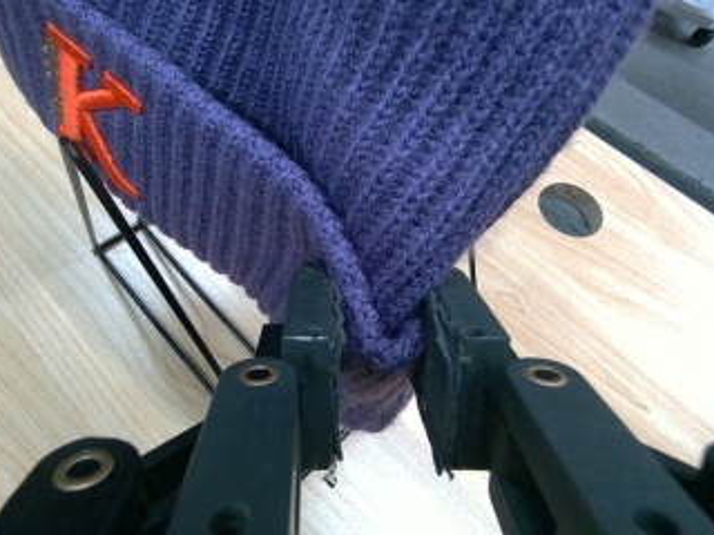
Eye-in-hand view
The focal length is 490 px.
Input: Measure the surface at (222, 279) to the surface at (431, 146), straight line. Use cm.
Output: 25.1 cm
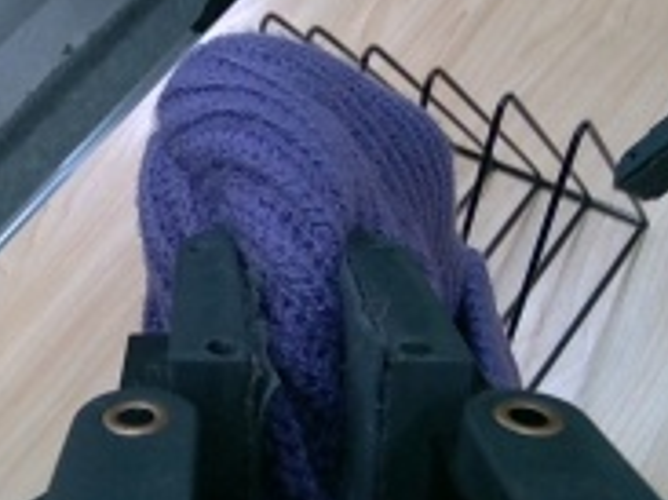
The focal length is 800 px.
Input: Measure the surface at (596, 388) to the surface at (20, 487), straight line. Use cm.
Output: 32.5 cm
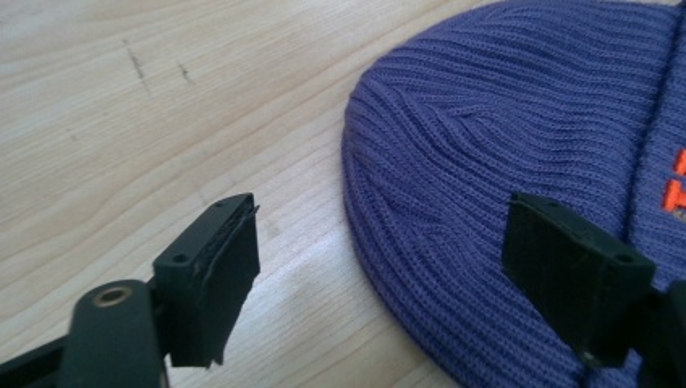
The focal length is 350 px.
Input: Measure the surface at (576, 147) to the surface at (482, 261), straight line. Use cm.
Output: 6.9 cm
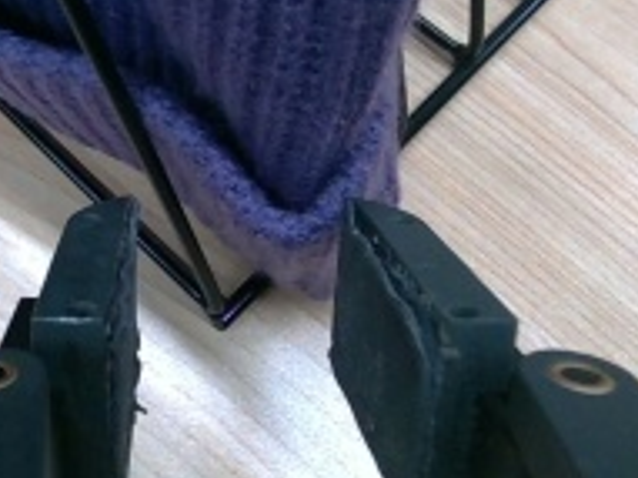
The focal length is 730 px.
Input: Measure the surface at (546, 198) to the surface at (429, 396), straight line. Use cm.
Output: 12.3 cm
